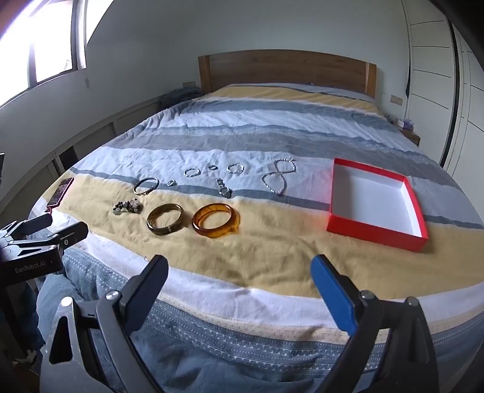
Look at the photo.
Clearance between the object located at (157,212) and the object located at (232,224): 1.8 centimetres
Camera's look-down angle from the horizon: 38°
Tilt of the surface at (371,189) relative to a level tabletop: 4°
